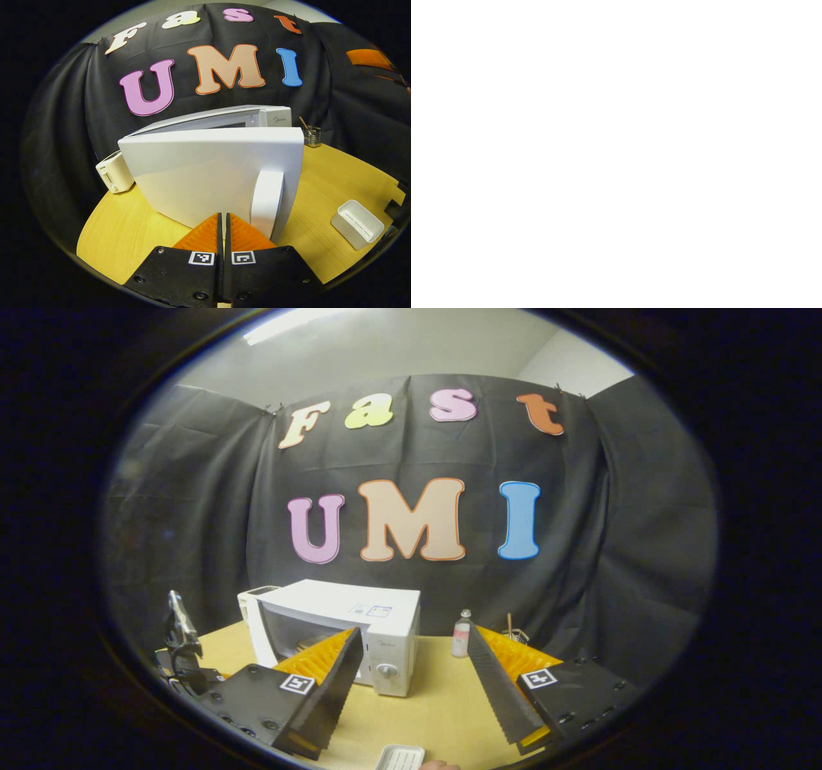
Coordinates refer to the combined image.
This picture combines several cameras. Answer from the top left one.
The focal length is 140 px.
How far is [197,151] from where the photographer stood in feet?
0.463

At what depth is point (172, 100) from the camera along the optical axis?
1.903ft

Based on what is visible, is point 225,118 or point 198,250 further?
point 225,118

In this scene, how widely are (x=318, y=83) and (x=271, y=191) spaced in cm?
93.3

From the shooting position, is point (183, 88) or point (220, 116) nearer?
point (220, 116)

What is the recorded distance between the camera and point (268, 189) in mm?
97

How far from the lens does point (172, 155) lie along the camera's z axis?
6.50 inches

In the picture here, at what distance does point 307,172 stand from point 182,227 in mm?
430

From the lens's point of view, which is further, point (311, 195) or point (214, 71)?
point (214, 71)

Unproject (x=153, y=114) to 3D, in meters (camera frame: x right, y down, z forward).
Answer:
(-0.255, -0.211, 0.607)

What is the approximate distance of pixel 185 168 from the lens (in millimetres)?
163

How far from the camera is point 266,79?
538 mm

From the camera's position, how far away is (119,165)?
470 mm

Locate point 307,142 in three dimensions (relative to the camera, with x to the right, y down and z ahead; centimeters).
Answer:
(49.9, -6.8, 53.8)

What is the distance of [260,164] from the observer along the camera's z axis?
0.367 ft

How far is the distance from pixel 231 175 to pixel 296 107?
0.739 meters

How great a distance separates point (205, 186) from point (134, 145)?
0.148 m

